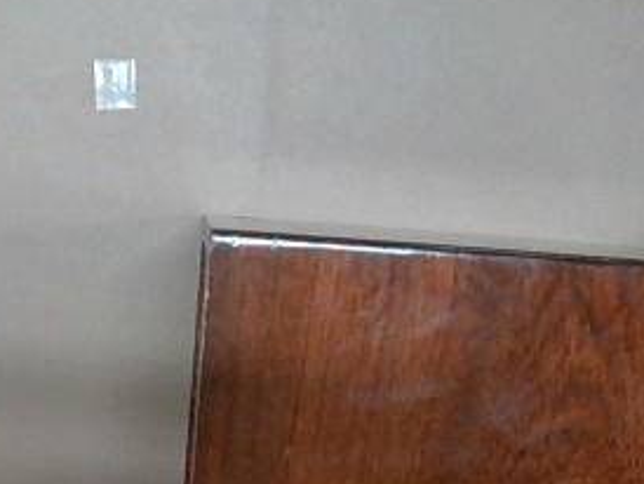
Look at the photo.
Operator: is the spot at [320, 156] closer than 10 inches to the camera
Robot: no
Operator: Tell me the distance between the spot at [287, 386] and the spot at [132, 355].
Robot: 8.8 inches
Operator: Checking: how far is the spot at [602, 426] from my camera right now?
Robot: 15.0 inches
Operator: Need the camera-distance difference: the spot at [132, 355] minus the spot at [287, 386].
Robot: 7.8 inches
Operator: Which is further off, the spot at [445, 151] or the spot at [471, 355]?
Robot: the spot at [445, 151]
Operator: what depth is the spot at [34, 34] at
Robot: 21.2 inches
